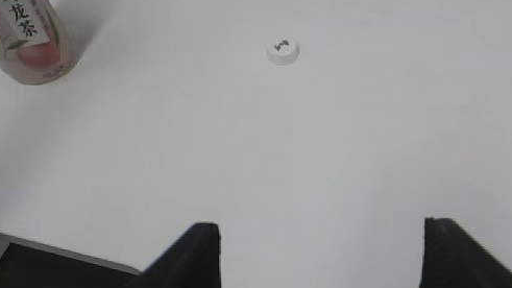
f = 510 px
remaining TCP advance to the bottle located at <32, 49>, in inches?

Looks like 13.0 in.

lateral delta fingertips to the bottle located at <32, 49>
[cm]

It comes to 23.5 cm to the left.

